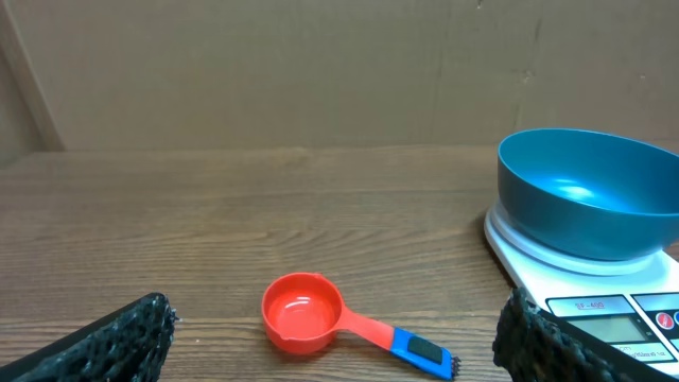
Question: How far is the blue bowl at (588, 181) in front of your fingers, counting only the gripper's forward direction?
a) 0.273 m
b) 0.464 m
Answer: a)

Question: Report the distance the white scale at (613, 297) lies ahead of the fingertips along the gripper's heading.
a) 0.143 m
b) 0.216 m
c) 0.495 m
d) 0.327 m
Answer: a)

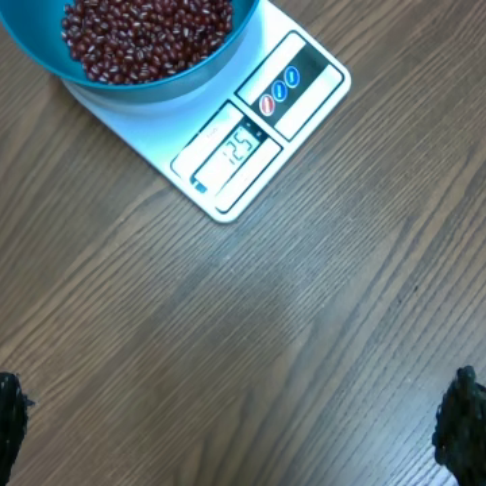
Question: How far is the blue bowl at (29, 24) in front of your fingers, counting only the gripper's forward direction?
a) 0.232 m
b) 0.337 m
Answer: a)

Question: Report the distance the white scale at (218, 137) lies ahead of the fingertips along the gripper's heading.
a) 0.254 m
b) 0.133 m
Answer: a)

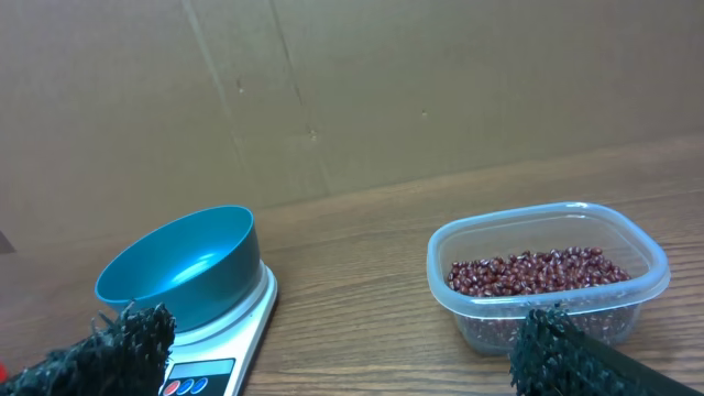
Question: How far is the white scale at (213, 350) in front of your fingers, counting only the gripper's forward direction?
a) 0.369 m
b) 0.176 m
Answer: b)

Question: Report the distance the blue bowl at (216, 265) lies ahead of the fingertips along the gripper's heading.
a) 0.197 m
b) 0.393 m
Answer: a)

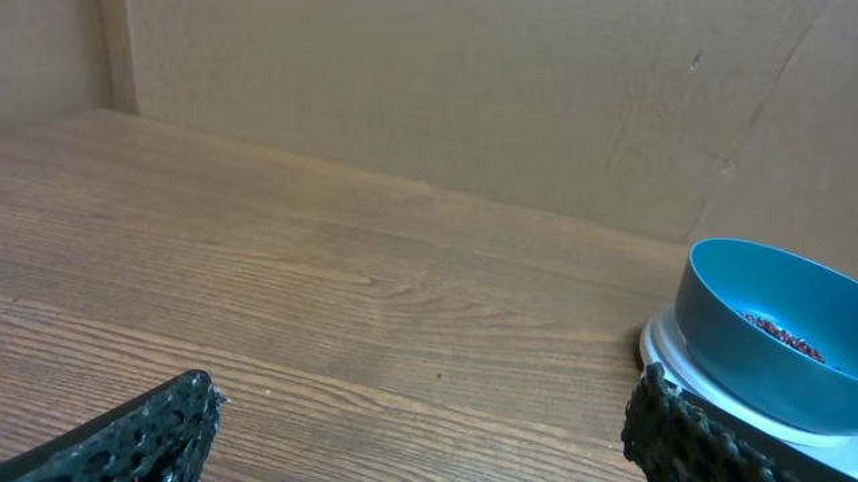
Question: How far is the blue bowl at (746, 276) in front of your fingers, counting only the gripper's forward direction?
a) 0.260 m
b) 1.523 m
c) 0.845 m
d) 0.469 m
Answer: a)

Question: Report the distance the white scale at (833, 449) lies ahead of the fingertips along the gripper's heading.
a) 0.195 m
b) 0.056 m
c) 0.129 m
d) 0.085 m
Answer: c)

